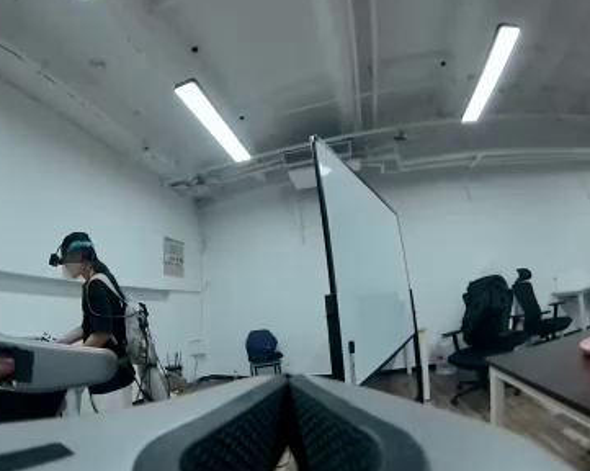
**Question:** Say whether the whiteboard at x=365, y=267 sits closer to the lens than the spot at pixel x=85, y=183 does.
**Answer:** yes

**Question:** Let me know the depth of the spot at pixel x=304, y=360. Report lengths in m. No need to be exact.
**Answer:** 3.31 m

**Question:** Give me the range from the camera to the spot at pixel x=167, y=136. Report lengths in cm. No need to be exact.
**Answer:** 299 cm

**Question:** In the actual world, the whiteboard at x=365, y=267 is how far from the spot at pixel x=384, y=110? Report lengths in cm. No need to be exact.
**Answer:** 312 cm

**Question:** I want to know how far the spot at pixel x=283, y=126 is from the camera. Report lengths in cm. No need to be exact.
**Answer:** 328 cm

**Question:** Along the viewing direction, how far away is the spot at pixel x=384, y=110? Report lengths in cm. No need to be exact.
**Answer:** 324 cm

